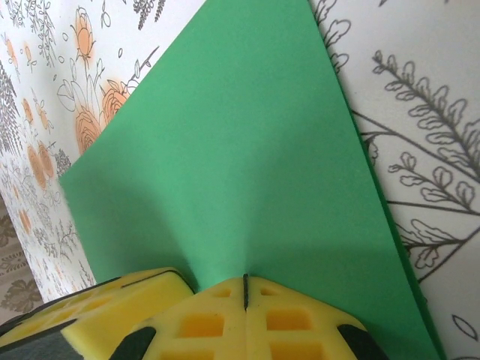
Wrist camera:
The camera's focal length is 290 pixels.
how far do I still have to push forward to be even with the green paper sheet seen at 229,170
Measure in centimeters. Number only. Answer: 0.7
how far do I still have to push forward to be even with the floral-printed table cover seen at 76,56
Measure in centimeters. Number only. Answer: 7.9
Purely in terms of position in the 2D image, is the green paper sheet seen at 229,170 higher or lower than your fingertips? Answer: Higher.
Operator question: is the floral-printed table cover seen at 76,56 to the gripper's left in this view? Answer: Yes.
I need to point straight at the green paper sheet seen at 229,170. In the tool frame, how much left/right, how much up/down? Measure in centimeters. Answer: left: 0.5, then up: 3.9
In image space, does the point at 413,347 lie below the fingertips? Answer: Yes.
